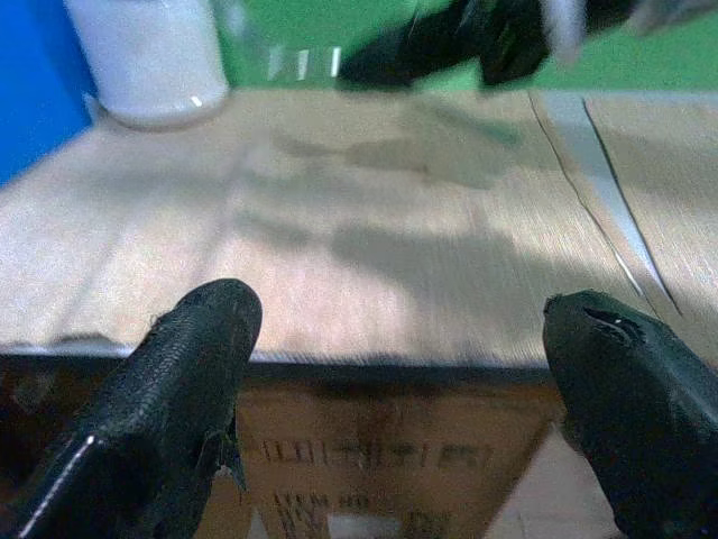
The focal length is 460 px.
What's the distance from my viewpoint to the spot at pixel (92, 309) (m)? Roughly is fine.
0.24
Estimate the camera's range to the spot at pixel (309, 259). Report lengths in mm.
264
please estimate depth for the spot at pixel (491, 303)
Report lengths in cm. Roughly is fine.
24
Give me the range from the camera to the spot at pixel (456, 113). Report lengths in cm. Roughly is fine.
41
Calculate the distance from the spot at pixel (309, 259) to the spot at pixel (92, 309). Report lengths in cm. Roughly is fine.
12
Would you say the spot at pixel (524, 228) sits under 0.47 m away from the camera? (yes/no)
Yes.
